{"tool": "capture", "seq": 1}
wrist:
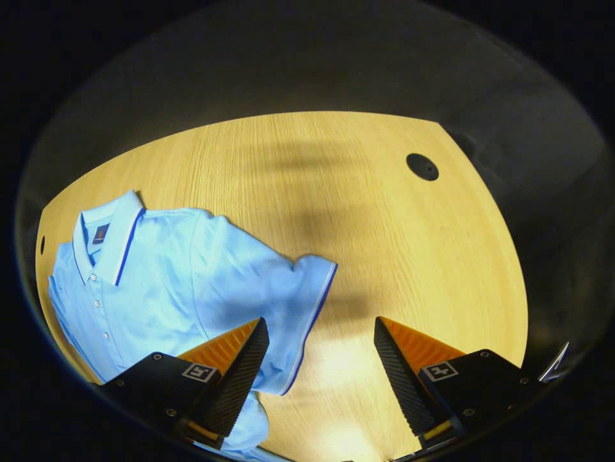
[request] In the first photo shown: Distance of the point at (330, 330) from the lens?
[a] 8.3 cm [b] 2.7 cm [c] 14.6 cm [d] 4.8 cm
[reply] c
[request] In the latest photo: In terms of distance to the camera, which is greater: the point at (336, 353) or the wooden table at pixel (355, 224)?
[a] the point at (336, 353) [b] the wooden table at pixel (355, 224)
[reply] b
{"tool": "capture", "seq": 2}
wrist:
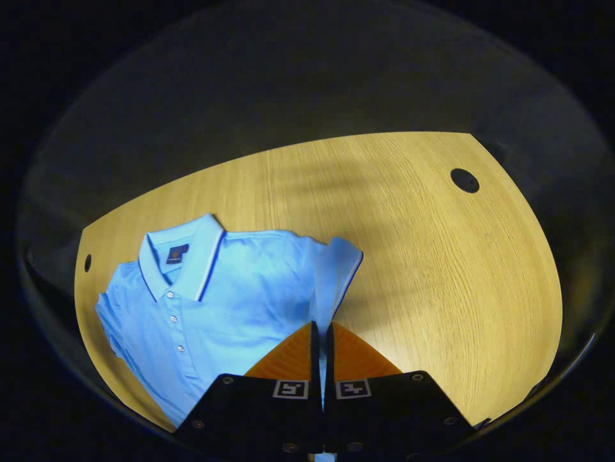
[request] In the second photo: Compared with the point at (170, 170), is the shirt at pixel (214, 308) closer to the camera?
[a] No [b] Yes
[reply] b
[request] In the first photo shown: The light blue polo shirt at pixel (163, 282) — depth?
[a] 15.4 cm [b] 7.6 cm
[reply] a
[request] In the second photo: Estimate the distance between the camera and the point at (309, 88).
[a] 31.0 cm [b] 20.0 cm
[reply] b
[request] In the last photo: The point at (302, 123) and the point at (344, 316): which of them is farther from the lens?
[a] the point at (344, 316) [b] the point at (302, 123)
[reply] b
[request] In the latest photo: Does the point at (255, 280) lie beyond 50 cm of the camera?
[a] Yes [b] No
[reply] b
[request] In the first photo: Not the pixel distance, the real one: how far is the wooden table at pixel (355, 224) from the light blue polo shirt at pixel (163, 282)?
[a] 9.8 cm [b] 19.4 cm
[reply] b
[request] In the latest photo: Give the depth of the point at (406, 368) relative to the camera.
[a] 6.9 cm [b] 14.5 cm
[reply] b
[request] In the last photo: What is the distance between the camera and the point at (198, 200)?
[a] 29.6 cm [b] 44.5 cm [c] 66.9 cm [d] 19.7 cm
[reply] a
